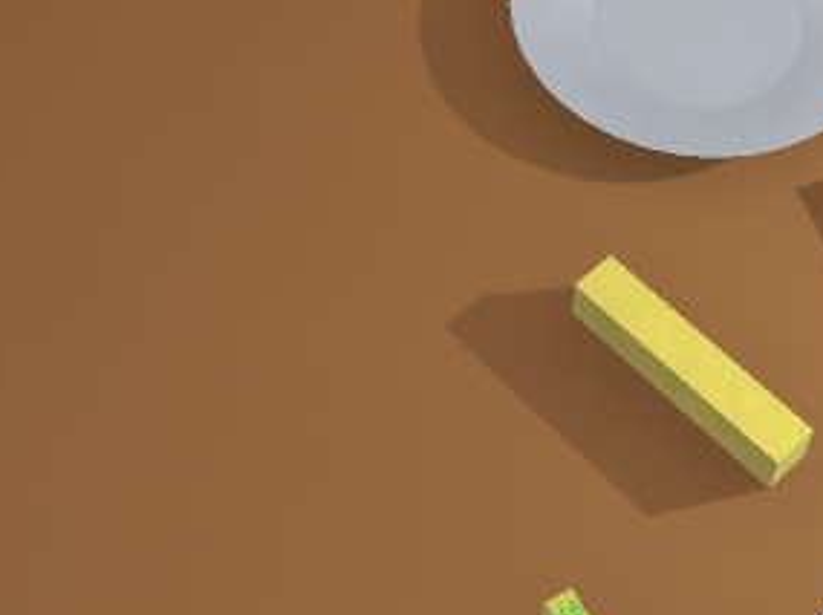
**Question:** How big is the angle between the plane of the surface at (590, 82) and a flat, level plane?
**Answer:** Approximately 20 deg.

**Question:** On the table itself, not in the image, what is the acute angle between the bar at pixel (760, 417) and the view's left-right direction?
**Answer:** Approximately 48 deg.

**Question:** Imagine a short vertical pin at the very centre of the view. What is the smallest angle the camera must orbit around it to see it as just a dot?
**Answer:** Approximately 31 deg.

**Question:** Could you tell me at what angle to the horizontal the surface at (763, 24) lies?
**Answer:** Approximately 0 deg.

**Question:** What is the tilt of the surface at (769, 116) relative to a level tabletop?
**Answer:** Approximately 20 deg.

